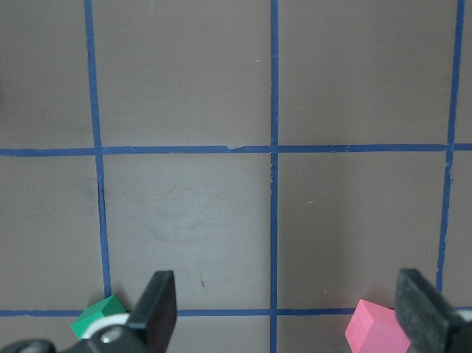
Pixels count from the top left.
Horizontal and vertical move so the jaws point at the pink cube at x=378, y=335 (centimeters)? Leave out the unit. Count right and up as positive.
[+13.5, -21.1]

Vertically, in the tool's frame, how far is it from the tool tip's line to the green cube at x=99, y=316 (centimeters)? Leave out the unit. Count up as positive.
-19.3

Looking at the image, is the green cube at x=99, y=316 situated on the gripper's left or right?
left

